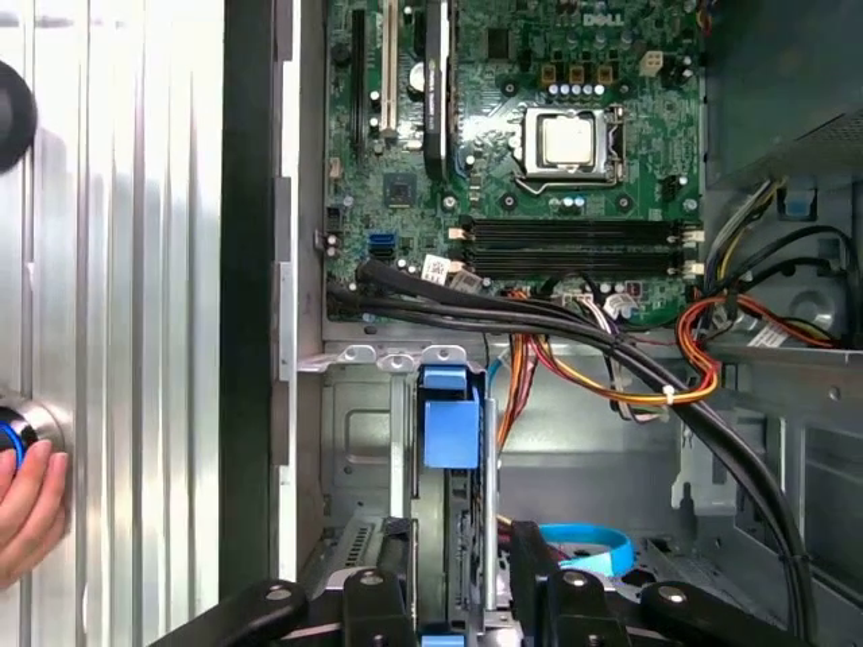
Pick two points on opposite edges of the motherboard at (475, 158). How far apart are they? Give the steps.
True size ~ 24.8 cm
Edge pixels: (327, 156), (700, 163)
Apparent size = sqrt((700 - 327)**2 + (163 - 156)**2) = 373 px
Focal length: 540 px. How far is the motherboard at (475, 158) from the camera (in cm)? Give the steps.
Depth = focal length * true size / apparent size = 540 * 24.8 / 373 = 35.9 cm
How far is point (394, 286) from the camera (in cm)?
28.9
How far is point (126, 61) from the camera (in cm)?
37.2
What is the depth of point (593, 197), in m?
0.351
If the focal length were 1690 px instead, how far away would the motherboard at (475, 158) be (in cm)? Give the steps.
Depth = focal length * true size / apparent size = 1690 * 24.8 / 373 = 112.4 cm
